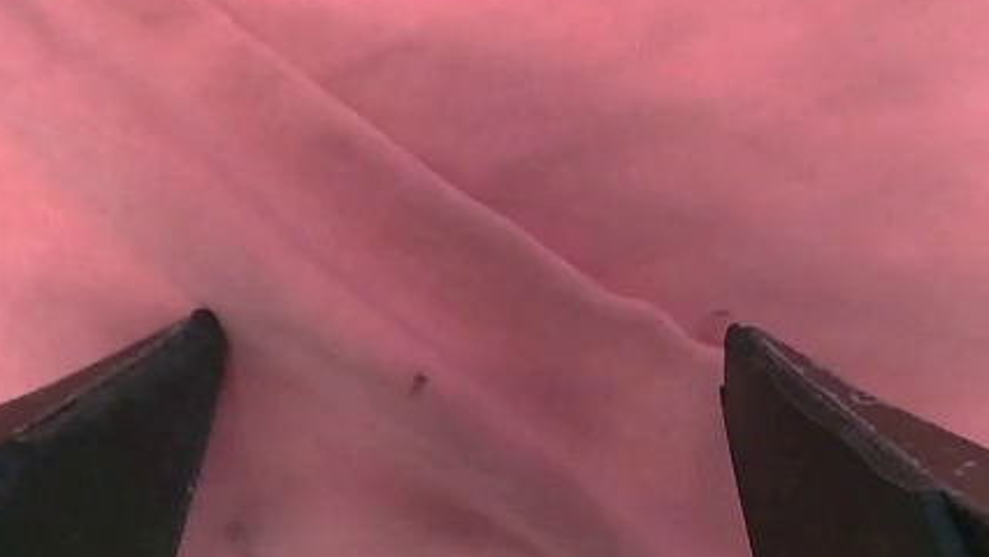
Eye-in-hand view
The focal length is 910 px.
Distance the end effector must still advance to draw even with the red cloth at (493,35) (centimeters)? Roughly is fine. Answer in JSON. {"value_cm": 4}
